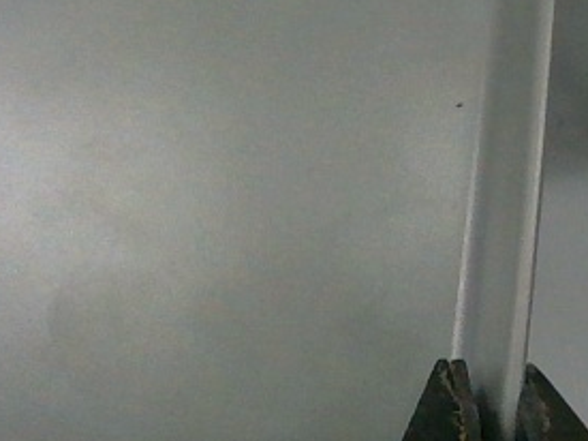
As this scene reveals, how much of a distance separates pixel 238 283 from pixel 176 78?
0.106 feet

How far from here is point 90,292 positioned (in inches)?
4.76

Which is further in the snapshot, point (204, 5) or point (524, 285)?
point (204, 5)

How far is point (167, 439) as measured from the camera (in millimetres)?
113

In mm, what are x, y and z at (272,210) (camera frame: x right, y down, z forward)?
(-3, -1, 117)

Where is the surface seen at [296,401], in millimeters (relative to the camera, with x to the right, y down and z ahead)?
(1, 23, 109)

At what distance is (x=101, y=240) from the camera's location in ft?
0.402

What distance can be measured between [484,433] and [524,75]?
0.049 m

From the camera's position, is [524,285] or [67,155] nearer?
[524,285]

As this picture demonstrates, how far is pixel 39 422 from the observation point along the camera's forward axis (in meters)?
0.119

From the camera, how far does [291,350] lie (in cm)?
11.1

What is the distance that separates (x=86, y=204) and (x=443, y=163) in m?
0.051

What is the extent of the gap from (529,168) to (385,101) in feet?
0.071

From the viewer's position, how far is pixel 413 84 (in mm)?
115

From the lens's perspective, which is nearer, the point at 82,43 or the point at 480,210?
the point at 480,210

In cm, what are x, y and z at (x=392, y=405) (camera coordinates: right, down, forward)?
(1.2, 2.3, 10.5)

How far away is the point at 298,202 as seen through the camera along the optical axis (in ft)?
0.380

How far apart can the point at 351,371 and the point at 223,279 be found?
0.022 meters

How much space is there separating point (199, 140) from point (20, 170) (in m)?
0.027

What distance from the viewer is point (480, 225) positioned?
0.352ft

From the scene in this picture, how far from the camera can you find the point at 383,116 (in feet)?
0.379
